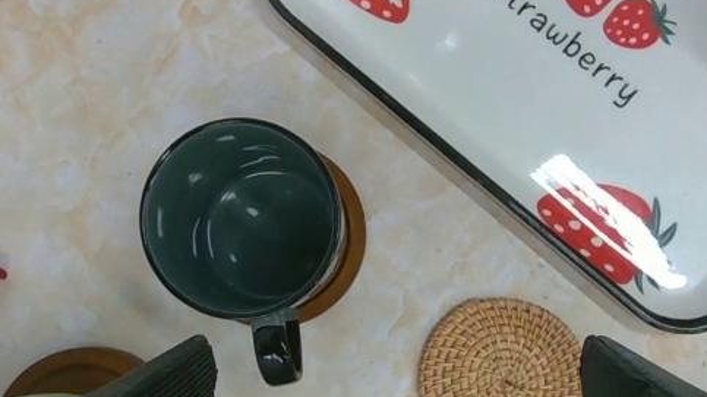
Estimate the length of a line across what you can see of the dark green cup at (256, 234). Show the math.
Actual span ≈ 9.4 cm
Edges: (167, 150), (318, 292)
Span in the image = √((318 - 167)² + (292 - 150)²) = 207 px
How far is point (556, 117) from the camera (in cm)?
38.2
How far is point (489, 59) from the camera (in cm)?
38.3
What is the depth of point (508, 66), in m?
0.383
